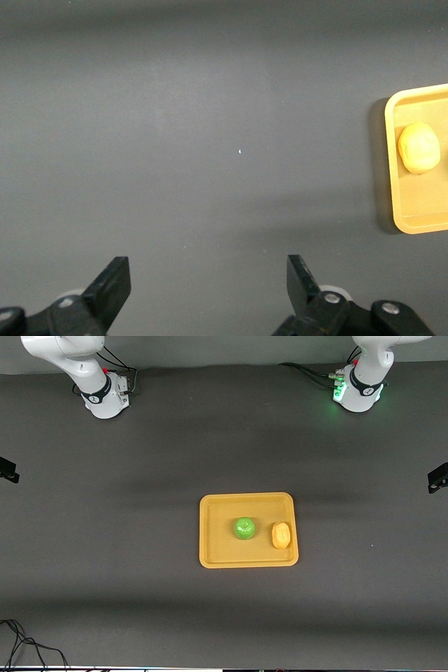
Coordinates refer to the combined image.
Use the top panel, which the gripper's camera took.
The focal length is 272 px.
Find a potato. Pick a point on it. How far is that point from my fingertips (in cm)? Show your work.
Where the fingertips would meet: pixel (209, 273), depth ≈ 16.4 cm
Potato: pixel (418, 147), depth ≈ 46.6 cm
Forward = object depth - fingertip depth = 46.6 - 16.4 = 30.2 cm
Right of the fingertips ≈ 34.3 cm
Down from the fingertips ≈ -10.3 cm
Straight-line distance = sqrt(forward^2 + right^2 + down^2) = sqrt(30.2^2 + 34.3^2 + (-10.3)^2) = 46.8 cm
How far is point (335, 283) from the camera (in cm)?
54.3
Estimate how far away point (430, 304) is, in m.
0.542
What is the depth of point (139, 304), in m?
0.560
